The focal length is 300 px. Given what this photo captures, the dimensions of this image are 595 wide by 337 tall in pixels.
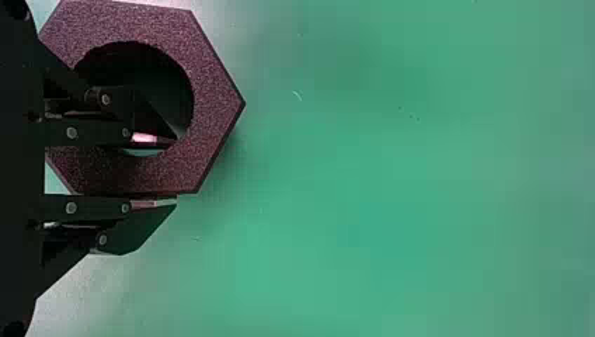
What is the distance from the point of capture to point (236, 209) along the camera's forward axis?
0.842 feet

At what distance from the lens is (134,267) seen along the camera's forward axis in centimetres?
24.1

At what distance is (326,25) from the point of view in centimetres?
27.5

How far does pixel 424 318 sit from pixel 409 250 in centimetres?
7.0

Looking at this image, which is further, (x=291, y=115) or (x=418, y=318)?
(x=418, y=318)

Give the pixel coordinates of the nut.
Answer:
[214,106]

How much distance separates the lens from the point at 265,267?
0.863 ft

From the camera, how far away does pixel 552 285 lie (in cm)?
34.5

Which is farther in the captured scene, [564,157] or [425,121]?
[564,157]

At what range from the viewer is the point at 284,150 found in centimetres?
26.6

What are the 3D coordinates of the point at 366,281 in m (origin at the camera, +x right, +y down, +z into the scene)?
(0.064, 0.104, 0.286)

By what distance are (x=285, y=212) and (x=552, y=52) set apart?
0.346 meters

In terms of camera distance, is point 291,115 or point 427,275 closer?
point 291,115

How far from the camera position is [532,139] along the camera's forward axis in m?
0.334

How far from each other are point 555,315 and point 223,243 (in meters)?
0.386

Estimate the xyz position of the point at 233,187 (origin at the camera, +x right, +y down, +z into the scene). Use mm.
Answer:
(-55, 14, 256)

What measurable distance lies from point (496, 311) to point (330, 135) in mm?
263

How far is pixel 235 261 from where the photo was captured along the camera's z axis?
0.257 metres
